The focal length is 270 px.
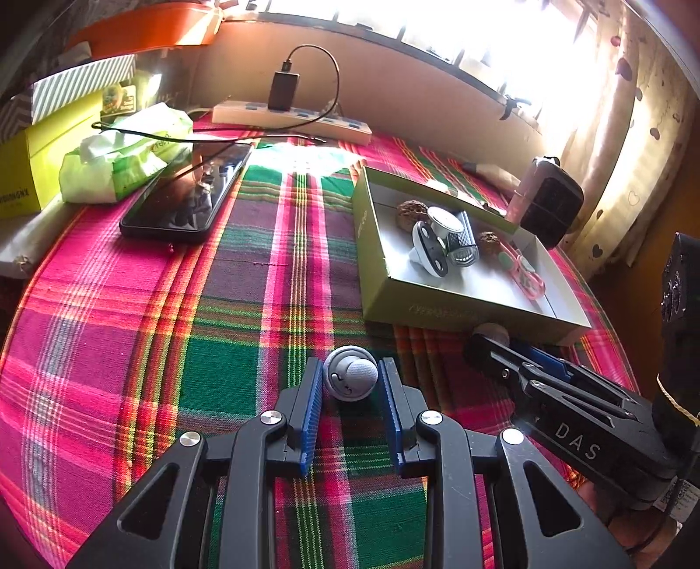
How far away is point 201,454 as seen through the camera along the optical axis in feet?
0.192

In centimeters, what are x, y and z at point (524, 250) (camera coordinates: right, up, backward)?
(23.1, 6.2, -29.9)

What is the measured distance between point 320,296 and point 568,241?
62.1 centimetres

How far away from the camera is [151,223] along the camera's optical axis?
0.142 meters

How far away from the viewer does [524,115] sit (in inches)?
18.33

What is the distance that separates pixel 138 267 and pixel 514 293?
12.49 inches

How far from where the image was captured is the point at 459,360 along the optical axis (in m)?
0.161

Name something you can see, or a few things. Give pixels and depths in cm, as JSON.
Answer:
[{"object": "phone", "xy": [188, 192], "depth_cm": 17.5}, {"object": "box", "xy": [438, 313], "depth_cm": 15.2}]

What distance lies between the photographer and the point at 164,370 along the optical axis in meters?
0.103

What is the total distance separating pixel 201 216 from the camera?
0.528 feet

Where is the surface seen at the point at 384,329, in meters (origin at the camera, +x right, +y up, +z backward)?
(0.021, -0.019, -0.158)

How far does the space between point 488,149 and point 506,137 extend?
0.066 meters

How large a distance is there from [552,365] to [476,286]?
10.1cm

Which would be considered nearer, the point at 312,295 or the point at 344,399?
the point at 344,399

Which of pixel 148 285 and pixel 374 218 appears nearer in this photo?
pixel 148 285

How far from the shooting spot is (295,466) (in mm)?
65

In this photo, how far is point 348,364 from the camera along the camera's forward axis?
0.349 ft

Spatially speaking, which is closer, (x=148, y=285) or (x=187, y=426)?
(x=187, y=426)
